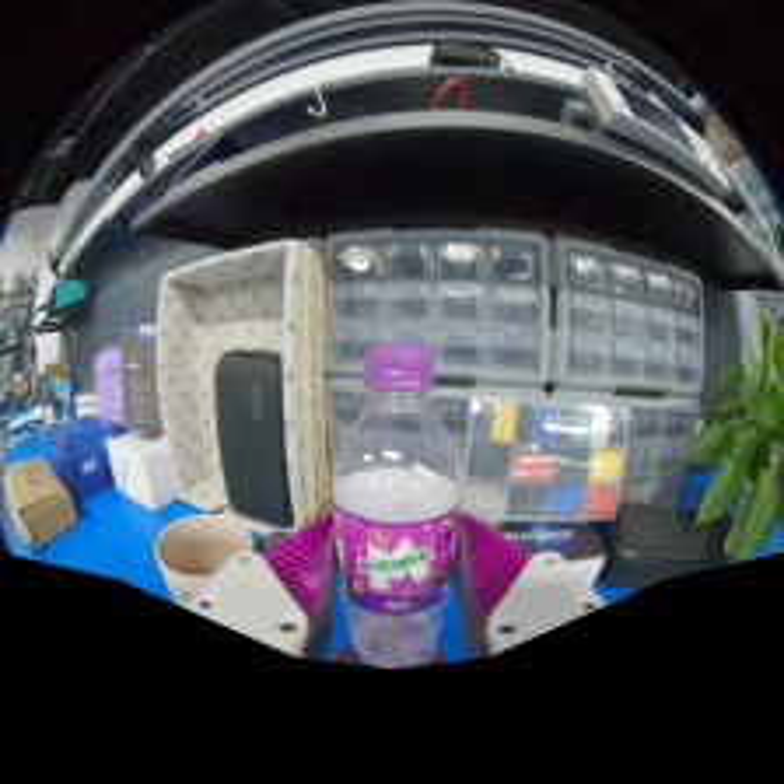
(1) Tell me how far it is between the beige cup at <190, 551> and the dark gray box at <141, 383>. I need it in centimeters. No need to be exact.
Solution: Approx. 35 centimeters
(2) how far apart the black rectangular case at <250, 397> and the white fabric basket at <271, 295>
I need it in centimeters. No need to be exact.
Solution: Approx. 14 centimeters
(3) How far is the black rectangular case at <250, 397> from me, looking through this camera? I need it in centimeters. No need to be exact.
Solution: Approx. 31 centimeters
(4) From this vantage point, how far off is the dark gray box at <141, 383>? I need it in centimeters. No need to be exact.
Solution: Approx. 40 centimeters
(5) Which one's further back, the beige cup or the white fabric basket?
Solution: The white fabric basket
